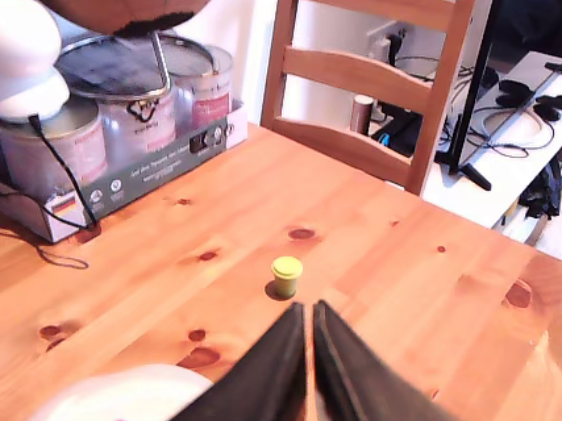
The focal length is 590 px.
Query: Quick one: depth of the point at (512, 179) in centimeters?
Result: 143.3 centimetres
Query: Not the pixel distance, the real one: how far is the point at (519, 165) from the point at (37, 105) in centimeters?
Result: 123.6 centimetres
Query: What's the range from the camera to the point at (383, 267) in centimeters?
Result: 63.4 centimetres
